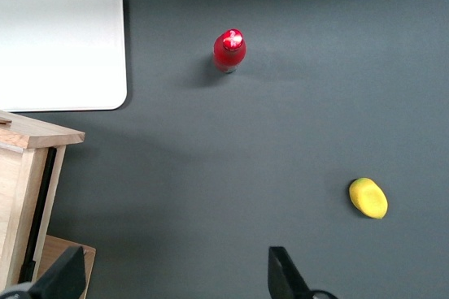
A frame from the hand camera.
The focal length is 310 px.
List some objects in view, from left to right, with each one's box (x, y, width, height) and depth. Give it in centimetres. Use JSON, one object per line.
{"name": "red bottle", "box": [214, 29, 32, 44], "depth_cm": 43.3}
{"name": "yellow oval object", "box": [349, 178, 39, 41], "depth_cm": 58.7}

